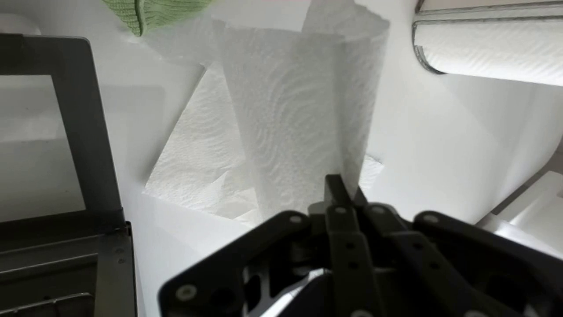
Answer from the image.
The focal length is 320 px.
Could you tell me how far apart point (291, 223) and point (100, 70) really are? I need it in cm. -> approx. 24.9cm
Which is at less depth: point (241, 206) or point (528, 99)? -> point (241, 206)
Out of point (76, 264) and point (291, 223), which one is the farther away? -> point (76, 264)
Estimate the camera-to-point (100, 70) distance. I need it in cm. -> approx. 27.8cm
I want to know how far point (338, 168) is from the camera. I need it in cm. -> approx. 16.2cm
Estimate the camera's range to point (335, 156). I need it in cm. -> approx. 16.2cm
